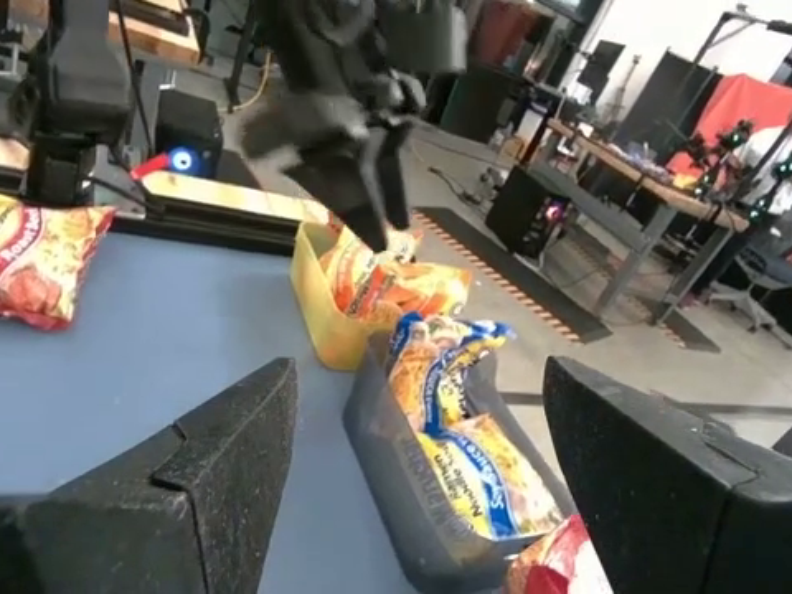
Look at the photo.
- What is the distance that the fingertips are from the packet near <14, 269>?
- about 416 millimetres
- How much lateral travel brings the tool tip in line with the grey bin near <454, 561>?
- 34 millimetres to the right
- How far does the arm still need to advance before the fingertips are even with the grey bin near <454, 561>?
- about 159 millimetres
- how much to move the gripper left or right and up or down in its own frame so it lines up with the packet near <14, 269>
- 292 millimetres to the left and 70 millimetres down
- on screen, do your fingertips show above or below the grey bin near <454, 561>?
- above
